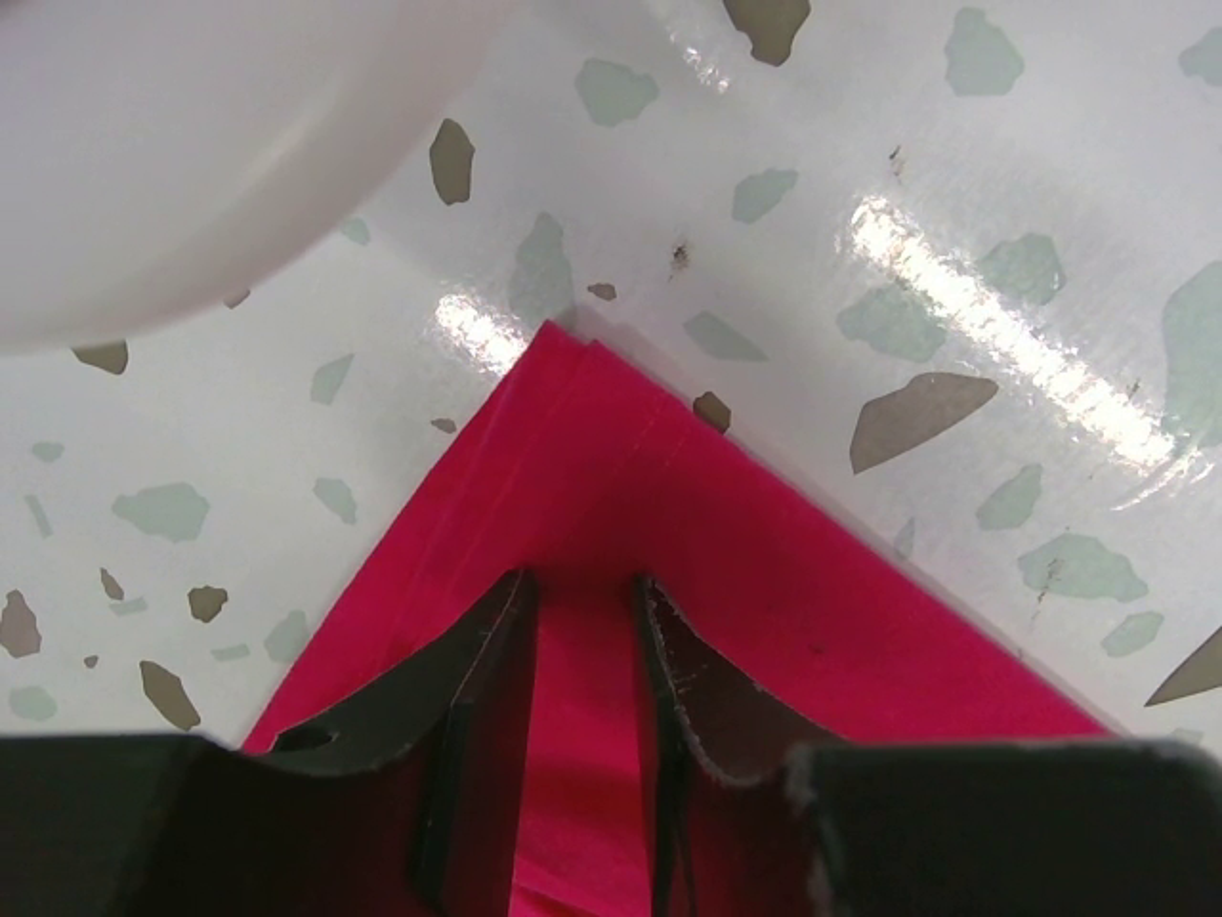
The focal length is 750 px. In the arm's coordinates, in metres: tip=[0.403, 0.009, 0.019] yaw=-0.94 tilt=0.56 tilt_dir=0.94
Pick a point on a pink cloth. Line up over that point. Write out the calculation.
Pink cloth: at (762, 574)
Going straight down, the gripper lands at: (585, 580)
Offset right in the picture ≈ 0.035 m
Offset up in the picture ≈ 0.004 m
Picture right, in the arm's axes = (cos(yaw), sin(yaw)) = (cos(-0.94), sin(-0.94)) = (0.590, -0.808)
Picture up, in the arm's axes = (-sin(yaw), cos(yaw)) = (0.808, 0.590)
Move = offset right × picture right + offset up × picture up = 0.035 × (0.590, -0.808) + 0.004 × (0.808, 0.590) = (0.024, -0.026) m
Target = tip + move = (0.403, 0.009) + (0.024, -0.026) = (0.427, -0.017) m
Distance to move = √(0.024² + (-0.026)²) = 0.035 m
Lined up before moving (within 0.02 m)? 0.035 ≥ 0.02, so no
